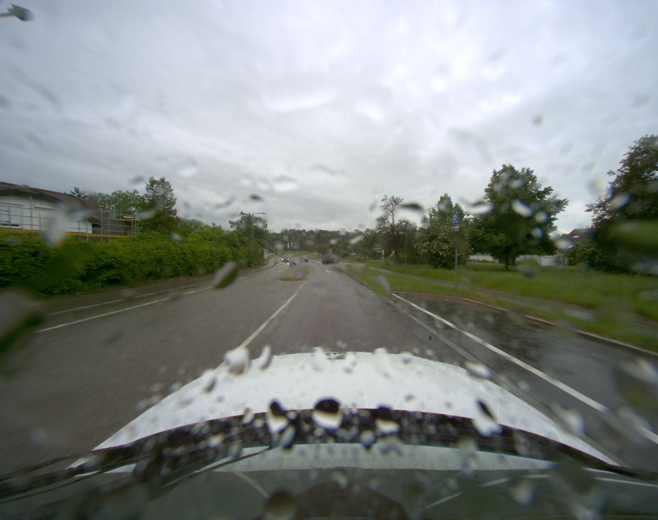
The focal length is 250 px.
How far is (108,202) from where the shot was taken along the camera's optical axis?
51349mm

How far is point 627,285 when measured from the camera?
978 cm

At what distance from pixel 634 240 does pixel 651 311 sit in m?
20.8

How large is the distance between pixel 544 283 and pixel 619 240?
13836mm

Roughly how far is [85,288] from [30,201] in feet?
44.7

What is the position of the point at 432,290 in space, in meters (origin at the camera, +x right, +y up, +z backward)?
(4.05, -1.30, -10.08)

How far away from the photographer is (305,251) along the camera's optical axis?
20052 mm

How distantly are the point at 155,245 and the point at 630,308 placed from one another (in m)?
21.7

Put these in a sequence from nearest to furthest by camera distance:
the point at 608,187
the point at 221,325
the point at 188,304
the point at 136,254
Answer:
1. the point at 221,325
2. the point at 188,304
3. the point at 136,254
4. the point at 608,187

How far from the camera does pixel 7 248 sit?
26.4ft

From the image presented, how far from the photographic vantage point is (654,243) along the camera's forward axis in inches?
646

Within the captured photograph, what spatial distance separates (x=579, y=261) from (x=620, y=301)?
2149 centimetres

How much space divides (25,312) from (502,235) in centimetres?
2590

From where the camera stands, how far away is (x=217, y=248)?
23816 mm

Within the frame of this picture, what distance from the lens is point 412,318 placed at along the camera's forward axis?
6.38 metres

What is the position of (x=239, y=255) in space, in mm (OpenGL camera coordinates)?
(-11547, 390, -30265)

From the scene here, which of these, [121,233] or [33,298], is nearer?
[33,298]

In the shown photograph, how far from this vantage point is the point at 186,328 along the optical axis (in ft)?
19.3

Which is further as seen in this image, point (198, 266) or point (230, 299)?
point (198, 266)

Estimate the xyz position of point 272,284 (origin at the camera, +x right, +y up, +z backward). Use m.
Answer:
(-4.05, -1.68, -16.28)

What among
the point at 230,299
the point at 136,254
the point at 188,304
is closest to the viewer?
the point at 188,304

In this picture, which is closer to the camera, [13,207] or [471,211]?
[13,207]

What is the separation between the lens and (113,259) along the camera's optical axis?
463 inches
